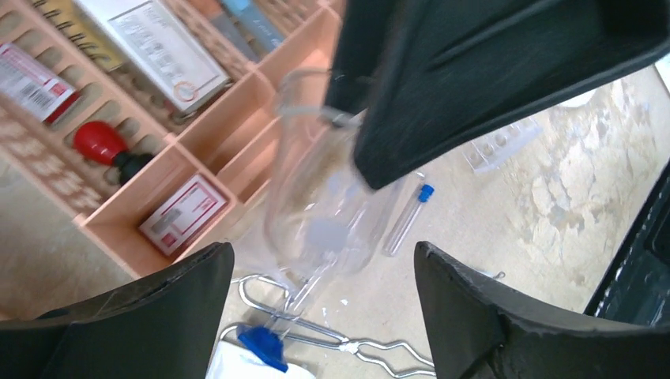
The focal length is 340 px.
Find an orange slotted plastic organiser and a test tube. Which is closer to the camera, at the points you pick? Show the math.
Orange slotted plastic organiser: at (217, 145), depth ≈ 31.3 cm
Test tube: at (424, 191), depth ≈ 35.4 cm
Depths: 31.3 < 35.4
Closer to the camera: orange slotted plastic organiser
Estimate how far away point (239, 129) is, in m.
0.324
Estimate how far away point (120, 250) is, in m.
0.236
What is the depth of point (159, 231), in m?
0.297
